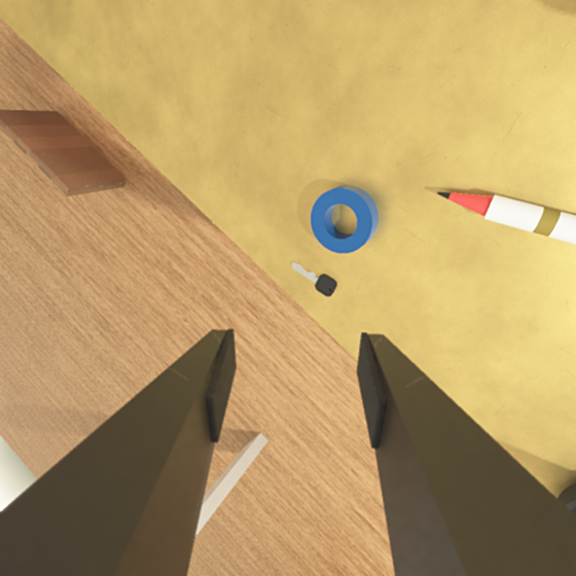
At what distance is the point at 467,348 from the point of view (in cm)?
33.3

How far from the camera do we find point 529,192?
268 mm

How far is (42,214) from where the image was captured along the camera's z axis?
70.88 inches

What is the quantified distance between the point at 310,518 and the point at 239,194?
66.68 inches

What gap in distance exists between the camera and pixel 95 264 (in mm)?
1737

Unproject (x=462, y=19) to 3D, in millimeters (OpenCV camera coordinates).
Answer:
(120, -185, 251)

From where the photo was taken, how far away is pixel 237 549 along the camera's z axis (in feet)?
6.836

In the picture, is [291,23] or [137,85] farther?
[137,85]

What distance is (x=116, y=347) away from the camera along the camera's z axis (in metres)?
1.917

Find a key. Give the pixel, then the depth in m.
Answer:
[320, 281], 0.381 m

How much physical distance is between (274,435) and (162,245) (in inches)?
36.15

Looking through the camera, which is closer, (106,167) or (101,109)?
(101,109)

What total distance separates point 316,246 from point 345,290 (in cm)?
5.4

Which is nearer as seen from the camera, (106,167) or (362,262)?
(362,262)

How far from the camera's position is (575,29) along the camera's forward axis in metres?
0.227

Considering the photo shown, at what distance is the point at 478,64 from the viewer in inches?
10.06

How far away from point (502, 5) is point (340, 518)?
5.702ft

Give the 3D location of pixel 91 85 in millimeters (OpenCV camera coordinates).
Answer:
(-239, -245, 442)

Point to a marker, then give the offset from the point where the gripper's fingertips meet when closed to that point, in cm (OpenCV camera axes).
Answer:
(519, 215), offset (16.3, -7.0, 15.2)
